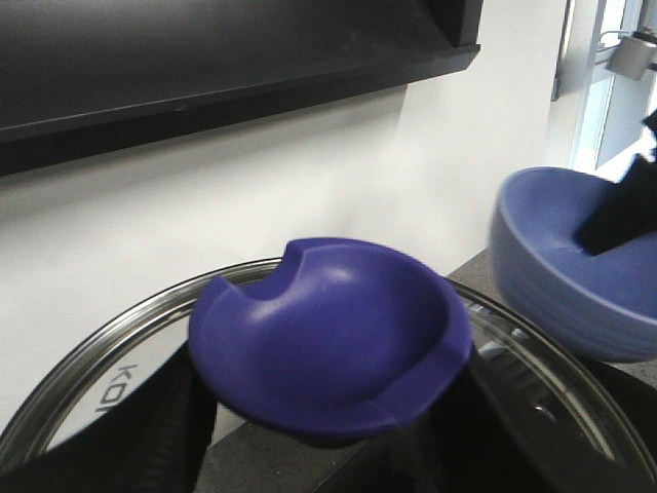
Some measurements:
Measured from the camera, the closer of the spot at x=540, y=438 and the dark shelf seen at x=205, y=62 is the spot at x=540, y=438.
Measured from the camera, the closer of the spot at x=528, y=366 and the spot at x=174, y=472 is the spot at x=174, y=472.
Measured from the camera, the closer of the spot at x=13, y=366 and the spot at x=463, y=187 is the spot at x=13, y=366.
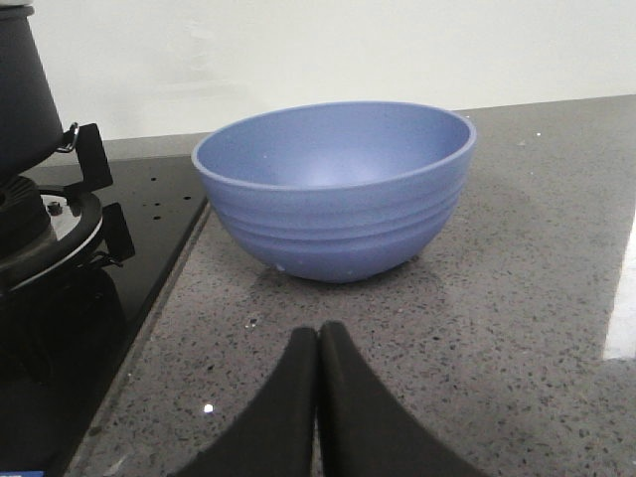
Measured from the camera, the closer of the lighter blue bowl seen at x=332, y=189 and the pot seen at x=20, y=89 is the lighter blue bowl.
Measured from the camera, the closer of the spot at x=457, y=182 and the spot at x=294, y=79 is the spot at x=457, y=182.
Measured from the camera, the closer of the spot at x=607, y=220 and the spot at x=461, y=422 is the spot at x=461, y=422.
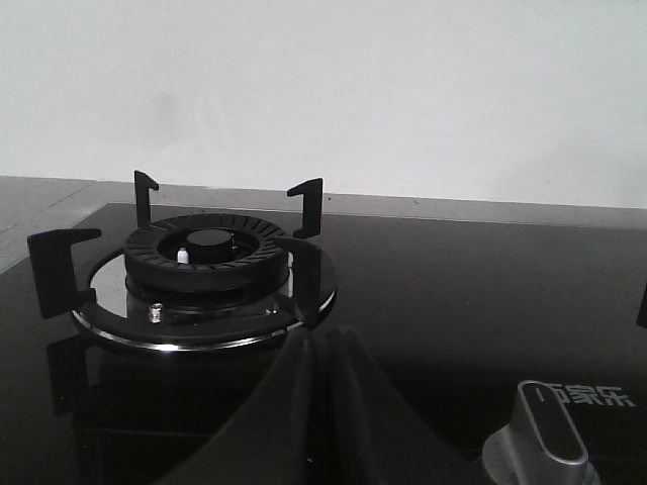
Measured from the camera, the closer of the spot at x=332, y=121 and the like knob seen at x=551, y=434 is the like knob seen at x=551, y=434.
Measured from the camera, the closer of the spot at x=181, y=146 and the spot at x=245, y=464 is the spot at x=245, y=464.
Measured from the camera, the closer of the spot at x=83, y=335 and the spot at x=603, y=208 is the spot at x=83, y=335.
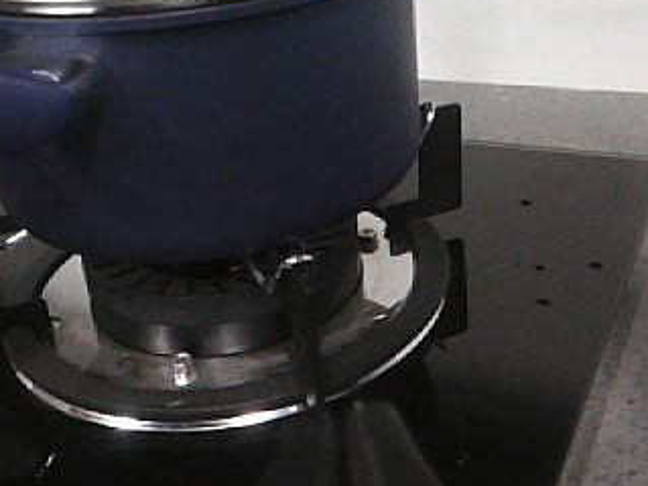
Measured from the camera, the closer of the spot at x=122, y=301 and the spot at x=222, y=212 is the spot at x=222, y=212.
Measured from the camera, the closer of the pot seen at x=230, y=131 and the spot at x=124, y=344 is the pot seen at x=230, y=131.
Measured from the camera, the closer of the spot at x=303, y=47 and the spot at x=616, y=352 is the spot at x=303, y=47.
